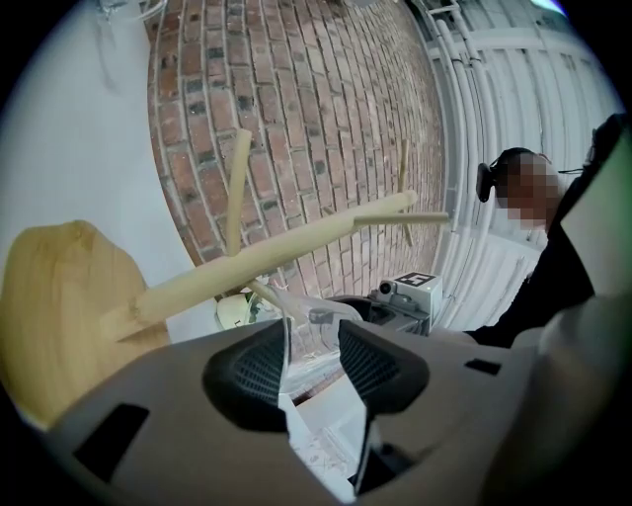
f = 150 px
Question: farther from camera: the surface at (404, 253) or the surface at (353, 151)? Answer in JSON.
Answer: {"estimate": "surface at (404, 253)"}

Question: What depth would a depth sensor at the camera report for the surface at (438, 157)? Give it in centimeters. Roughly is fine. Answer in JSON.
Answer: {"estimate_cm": 88}

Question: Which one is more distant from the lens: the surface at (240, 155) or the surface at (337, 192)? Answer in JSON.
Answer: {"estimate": "surface at (337, 192)"}

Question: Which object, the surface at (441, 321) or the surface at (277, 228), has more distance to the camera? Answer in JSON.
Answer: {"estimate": "surface at (441, 321)"}

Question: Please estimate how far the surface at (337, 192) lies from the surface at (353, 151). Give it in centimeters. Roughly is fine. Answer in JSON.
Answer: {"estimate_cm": 16}

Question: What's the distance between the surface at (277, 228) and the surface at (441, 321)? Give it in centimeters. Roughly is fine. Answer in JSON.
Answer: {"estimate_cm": 243}

